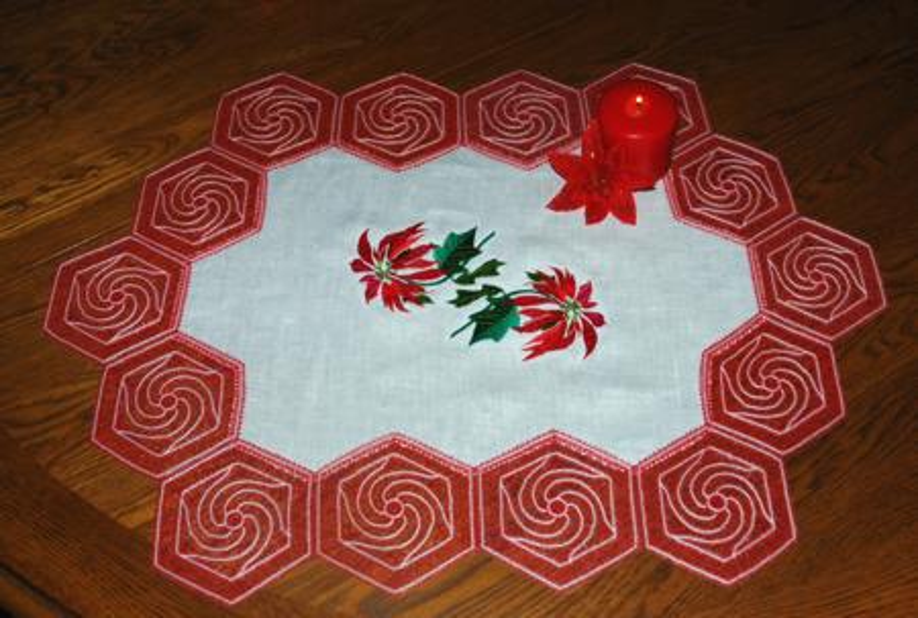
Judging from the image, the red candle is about 0.1 m long.
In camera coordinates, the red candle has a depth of 1.5 m.
